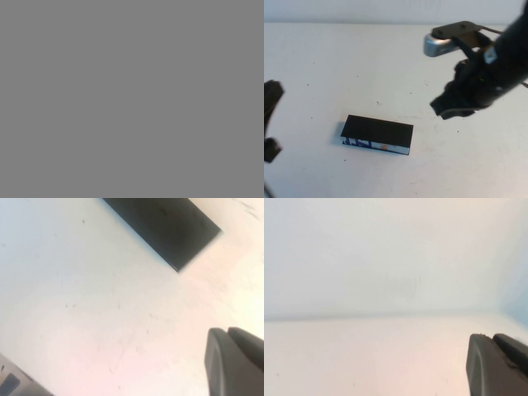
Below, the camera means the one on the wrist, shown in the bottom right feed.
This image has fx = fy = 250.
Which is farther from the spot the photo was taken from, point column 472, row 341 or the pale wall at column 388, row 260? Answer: the pale wall at column 388, row 260
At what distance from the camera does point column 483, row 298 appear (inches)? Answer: 34.1 inches
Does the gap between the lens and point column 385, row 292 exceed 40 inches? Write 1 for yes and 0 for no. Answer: 0
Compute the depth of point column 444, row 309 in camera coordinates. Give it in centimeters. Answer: 82.6 centimeters
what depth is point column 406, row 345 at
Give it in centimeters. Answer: 66.6 centimeters
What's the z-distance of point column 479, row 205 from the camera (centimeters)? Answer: 68.5 centimeters
